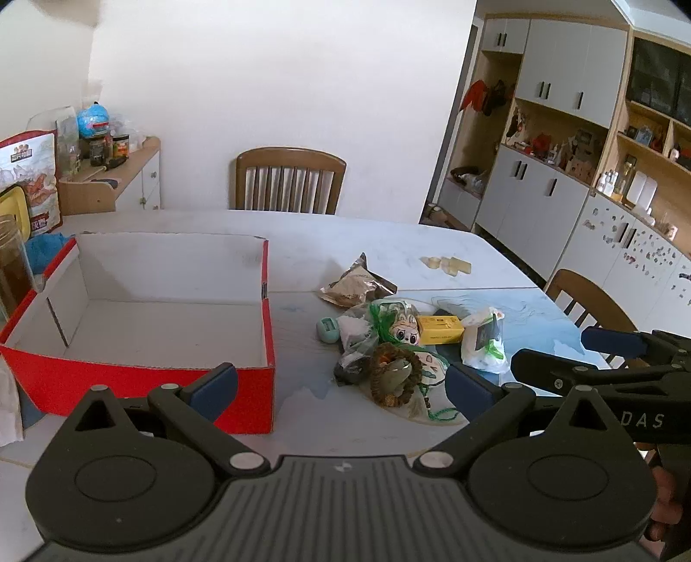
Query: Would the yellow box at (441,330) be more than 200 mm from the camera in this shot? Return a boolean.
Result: true
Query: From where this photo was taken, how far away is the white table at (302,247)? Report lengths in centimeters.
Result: about 62.3 cm
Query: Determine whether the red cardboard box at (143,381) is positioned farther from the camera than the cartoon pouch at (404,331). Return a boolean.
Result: false
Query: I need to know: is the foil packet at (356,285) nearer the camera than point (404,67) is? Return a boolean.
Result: true
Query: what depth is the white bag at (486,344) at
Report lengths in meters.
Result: about 0.420 m
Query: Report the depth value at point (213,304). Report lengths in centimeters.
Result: about 43.4 cm
